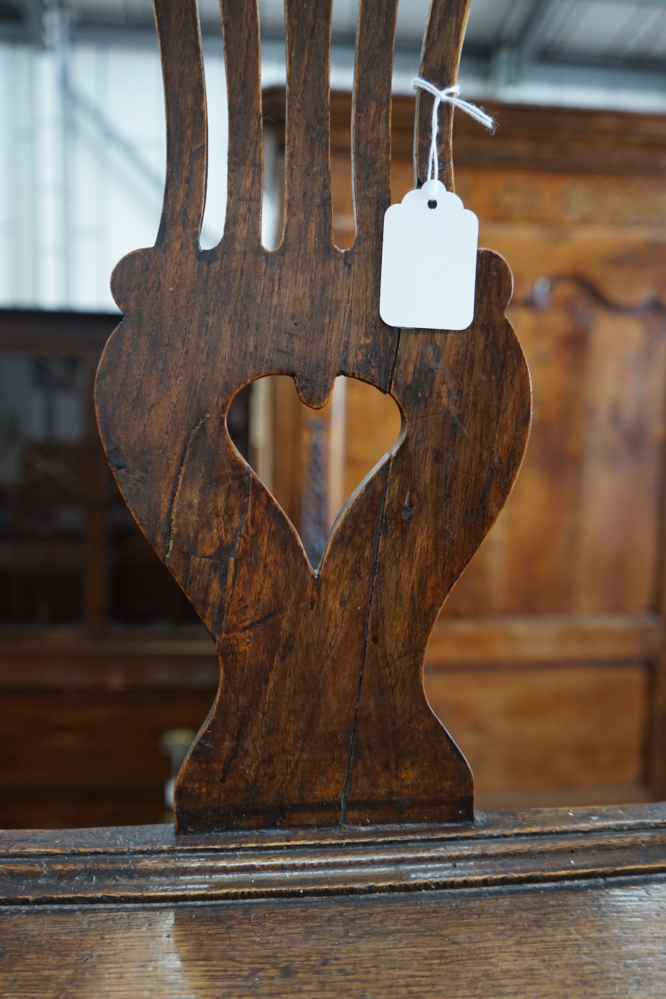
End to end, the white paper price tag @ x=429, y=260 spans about seven centimetres.
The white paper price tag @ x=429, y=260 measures four centimetres across.
